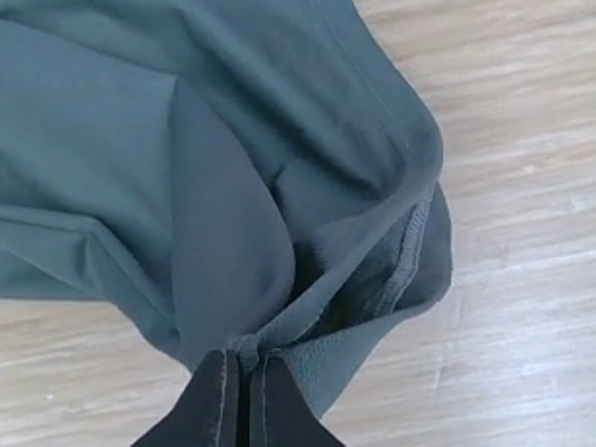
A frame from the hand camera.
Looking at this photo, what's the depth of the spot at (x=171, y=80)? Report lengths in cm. around 35.1cm
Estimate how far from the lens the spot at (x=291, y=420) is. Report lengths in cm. around 10.4cm
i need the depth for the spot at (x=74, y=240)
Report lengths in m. around 0.337m
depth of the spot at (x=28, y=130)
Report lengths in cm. around 34.8cm
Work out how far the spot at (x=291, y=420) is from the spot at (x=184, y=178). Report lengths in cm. around 24.2cm
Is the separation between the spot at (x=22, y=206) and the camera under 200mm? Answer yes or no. no
